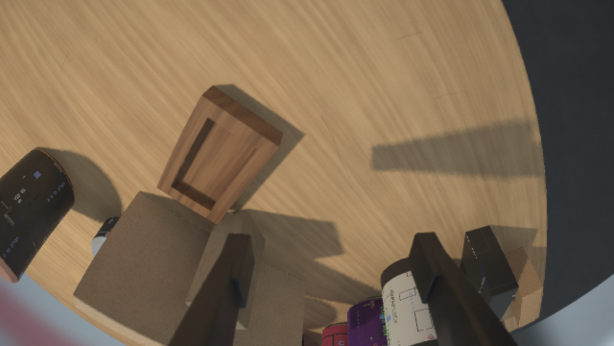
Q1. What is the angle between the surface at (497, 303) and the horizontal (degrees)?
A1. 0 deg

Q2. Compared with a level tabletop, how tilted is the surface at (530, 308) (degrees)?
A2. 0 deg

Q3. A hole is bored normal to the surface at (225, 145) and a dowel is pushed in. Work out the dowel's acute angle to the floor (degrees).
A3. 90 deg

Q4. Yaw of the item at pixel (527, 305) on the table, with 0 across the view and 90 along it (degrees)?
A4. 56 deg

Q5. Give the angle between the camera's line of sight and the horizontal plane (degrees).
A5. 55 deg

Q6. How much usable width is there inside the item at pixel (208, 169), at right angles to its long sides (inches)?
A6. 1.3 inches

